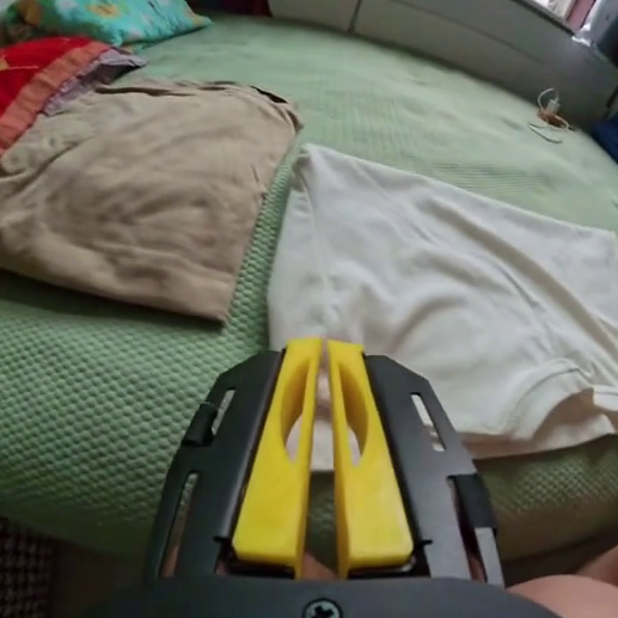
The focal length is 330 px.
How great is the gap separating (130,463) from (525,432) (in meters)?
0.319

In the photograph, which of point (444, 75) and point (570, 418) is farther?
point (444, 75)

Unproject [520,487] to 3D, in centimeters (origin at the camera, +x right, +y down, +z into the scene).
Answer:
(18.7, 15.1, 23.1)

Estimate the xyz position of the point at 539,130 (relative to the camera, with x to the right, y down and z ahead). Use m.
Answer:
(0.803, -0.677, 0.957)

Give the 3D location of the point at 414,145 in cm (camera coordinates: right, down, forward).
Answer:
(17.2, -28.2, 52.5)

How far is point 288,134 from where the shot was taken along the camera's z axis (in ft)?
1.429

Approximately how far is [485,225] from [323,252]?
10.00 inches

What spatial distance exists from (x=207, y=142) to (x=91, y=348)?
10.21 inches

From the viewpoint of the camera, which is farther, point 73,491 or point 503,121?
point 503,121

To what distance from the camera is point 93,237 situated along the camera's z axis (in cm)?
28.0

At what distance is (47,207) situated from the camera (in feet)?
0.884

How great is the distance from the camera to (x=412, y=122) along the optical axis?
599mm

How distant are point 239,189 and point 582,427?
42.6 centimetres

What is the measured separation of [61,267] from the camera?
0.852ft

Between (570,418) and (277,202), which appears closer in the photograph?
(570,418)

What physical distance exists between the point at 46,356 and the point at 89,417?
0.240 ft

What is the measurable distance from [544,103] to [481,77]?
39.2 cm

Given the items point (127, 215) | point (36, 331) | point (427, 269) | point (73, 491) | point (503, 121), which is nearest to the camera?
point (73, 491)

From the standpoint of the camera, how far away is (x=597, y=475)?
239 millimetres

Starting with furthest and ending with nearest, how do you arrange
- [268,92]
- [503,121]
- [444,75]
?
[444,75] > [503,121] > [268,92]

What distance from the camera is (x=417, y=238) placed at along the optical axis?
36.9 cm

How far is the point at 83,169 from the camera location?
0.296 meters

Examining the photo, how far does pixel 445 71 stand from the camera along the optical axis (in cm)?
121.5
